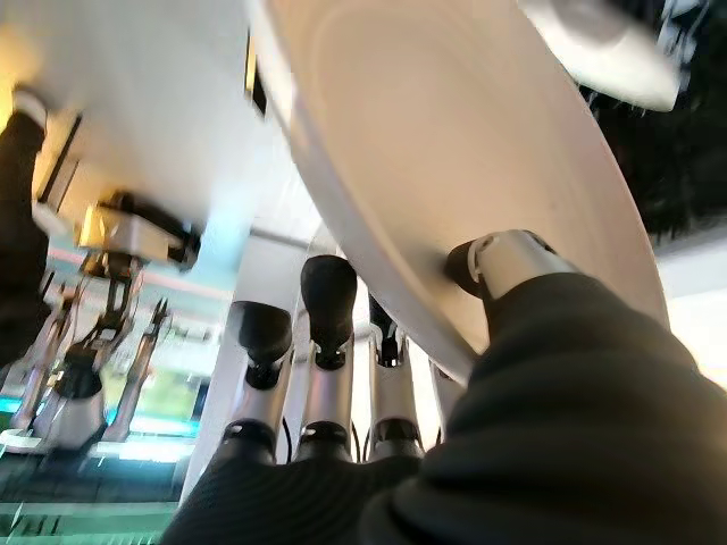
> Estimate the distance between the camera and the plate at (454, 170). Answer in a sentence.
That's 13.9 cm.
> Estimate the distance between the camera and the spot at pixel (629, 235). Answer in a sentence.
That's 15.7 cm.
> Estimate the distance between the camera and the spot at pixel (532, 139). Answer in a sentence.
That's 16.2 cm.
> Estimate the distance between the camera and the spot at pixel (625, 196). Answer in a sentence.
That's 15.9 cm.
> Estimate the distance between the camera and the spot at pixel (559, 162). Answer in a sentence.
That's 16.2 cm.
